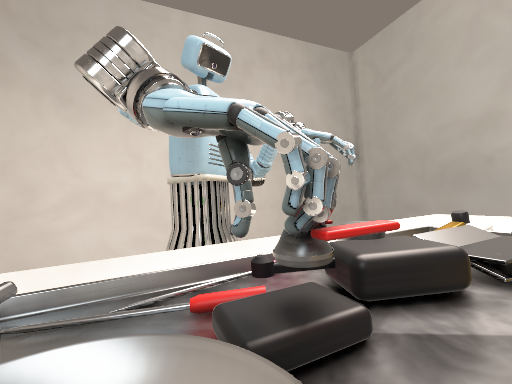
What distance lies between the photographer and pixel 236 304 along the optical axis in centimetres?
23.4

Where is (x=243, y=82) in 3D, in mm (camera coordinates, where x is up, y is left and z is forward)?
(1097, 125, 2390)

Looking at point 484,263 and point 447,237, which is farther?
point 447,237

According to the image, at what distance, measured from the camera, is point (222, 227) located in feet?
3.191

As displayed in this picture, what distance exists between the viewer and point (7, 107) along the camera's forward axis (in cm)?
165.8

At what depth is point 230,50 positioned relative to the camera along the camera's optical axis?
2.350 m

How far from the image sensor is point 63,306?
1.046ft

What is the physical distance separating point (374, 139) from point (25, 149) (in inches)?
126.05

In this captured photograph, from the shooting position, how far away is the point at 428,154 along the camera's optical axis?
2.235 meters

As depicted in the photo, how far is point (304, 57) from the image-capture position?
2.710 meters

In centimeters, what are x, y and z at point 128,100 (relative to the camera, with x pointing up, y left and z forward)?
(9.0, 12.6, 23.6)

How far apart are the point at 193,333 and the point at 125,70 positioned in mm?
284

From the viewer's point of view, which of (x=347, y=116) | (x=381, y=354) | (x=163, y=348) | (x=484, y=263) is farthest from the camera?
(x=347, y=116)

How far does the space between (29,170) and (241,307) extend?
85.67 inches

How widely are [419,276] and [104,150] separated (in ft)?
7.079

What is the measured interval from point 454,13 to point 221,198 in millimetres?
2574

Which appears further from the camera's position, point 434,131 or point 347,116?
point 347,116

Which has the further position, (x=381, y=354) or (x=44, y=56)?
(x=44, y=56)

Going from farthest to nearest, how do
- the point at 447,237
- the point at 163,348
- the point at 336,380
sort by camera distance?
the point at 447,237
the point at 336,380
the point at 163,348

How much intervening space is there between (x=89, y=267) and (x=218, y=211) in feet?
1.530

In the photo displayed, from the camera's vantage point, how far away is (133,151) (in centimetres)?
196.1

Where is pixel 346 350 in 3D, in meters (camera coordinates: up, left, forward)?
(-0.134, -0.076, 0.201)

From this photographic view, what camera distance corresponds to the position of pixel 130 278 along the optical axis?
35.3cm
